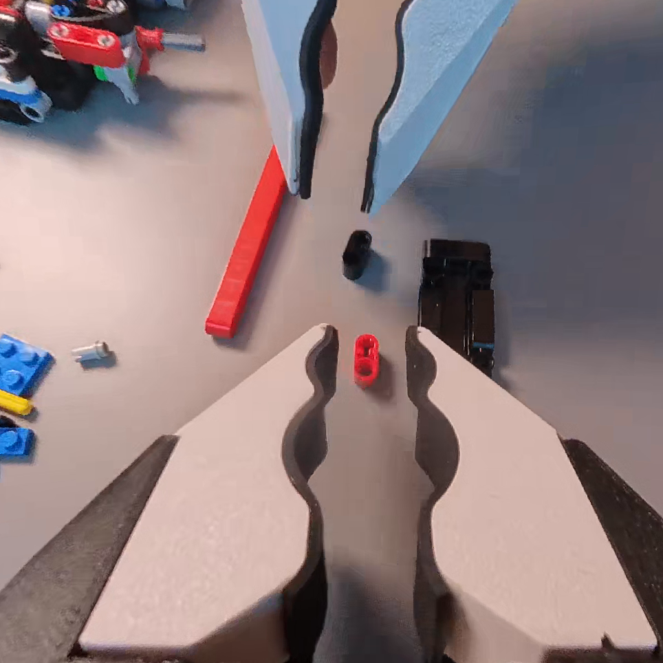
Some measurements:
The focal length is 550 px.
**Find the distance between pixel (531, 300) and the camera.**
Depth: 7.4 inches.

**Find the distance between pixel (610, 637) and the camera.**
Depth: 2.3 inches.

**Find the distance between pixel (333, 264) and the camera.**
Depth: 7.7 inches.

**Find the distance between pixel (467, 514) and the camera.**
Depth: 3.0 inches.

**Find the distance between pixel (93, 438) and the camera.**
Depth: 6.7 inches.

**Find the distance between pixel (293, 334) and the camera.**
Depth: 7.2 inches.

